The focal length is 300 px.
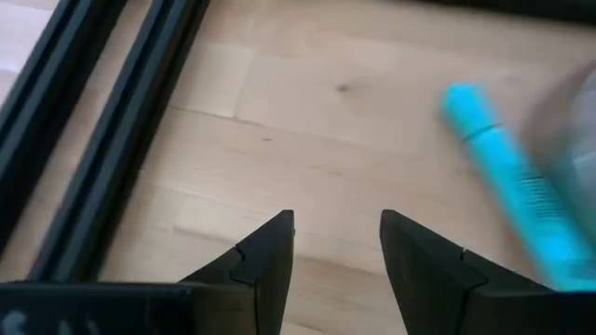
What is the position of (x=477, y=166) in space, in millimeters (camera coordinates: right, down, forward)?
(92, -3, 156)

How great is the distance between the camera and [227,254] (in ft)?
0.23

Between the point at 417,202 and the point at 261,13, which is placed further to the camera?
the point at 261,13

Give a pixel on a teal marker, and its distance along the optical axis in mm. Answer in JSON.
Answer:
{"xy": [507, 186], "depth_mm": 140}

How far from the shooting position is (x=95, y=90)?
182 millimetres

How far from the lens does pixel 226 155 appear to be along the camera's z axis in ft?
0.54

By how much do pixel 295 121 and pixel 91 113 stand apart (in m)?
0.12

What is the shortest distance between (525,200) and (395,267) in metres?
0.10

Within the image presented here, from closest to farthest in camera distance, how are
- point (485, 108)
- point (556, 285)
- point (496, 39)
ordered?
point (556, 285) < point (485, 108) < point (496, 39)

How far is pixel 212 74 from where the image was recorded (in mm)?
177

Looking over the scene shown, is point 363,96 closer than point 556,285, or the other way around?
point 556,285

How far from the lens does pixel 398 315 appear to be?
7.7cm

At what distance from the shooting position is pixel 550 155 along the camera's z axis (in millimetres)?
150

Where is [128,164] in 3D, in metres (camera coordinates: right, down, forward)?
(-0.089, -0.004, 0.156)

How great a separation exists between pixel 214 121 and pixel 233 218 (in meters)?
0.06

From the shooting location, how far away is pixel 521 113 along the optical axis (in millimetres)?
161

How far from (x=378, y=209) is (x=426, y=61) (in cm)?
9.1

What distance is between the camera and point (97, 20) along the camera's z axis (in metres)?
0.18
